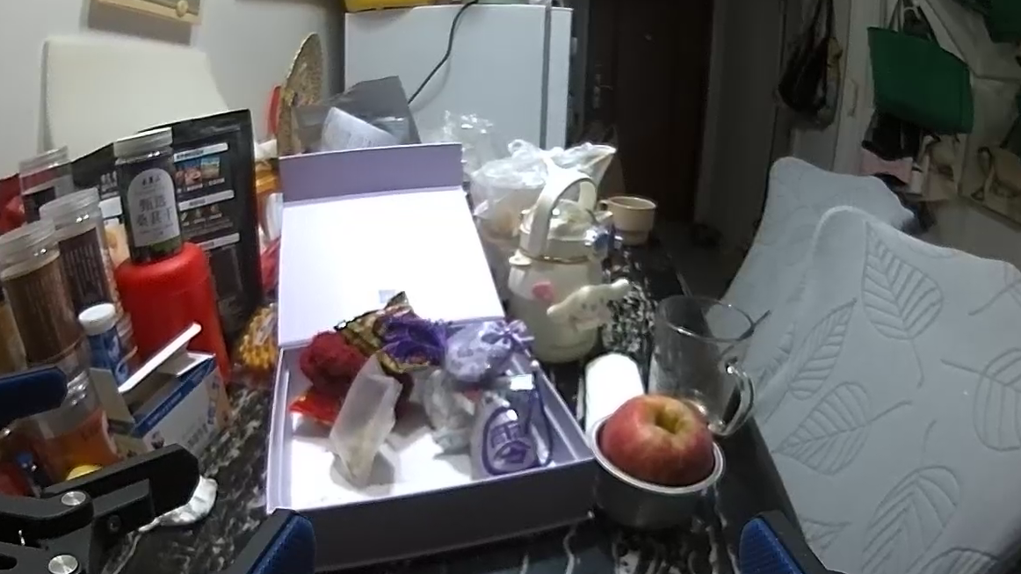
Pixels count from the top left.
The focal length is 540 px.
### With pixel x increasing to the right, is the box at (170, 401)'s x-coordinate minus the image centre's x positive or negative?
negative

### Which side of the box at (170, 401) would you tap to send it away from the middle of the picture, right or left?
right

